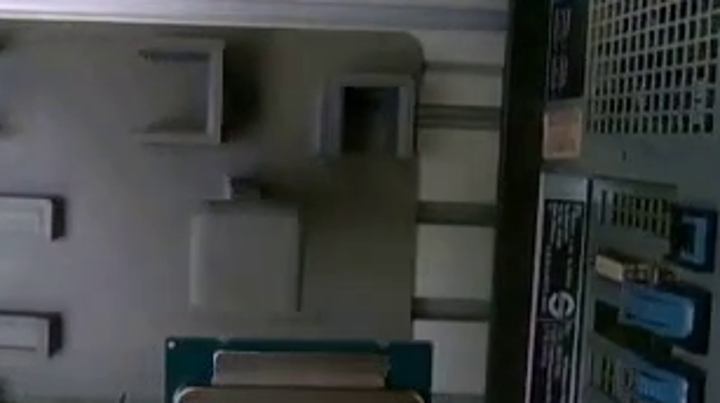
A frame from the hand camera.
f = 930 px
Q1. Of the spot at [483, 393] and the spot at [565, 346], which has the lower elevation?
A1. spot at [483, 393]

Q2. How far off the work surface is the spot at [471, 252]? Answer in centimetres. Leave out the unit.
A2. 0.0

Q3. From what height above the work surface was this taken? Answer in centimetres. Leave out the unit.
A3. 37.7

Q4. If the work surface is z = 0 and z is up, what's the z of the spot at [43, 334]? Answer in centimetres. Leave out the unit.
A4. 1.6

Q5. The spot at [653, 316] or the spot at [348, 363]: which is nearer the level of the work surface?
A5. spot at [653, 316]

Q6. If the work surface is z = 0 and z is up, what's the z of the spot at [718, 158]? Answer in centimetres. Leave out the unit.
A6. 14.8

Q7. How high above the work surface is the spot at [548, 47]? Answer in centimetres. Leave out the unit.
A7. 1.9

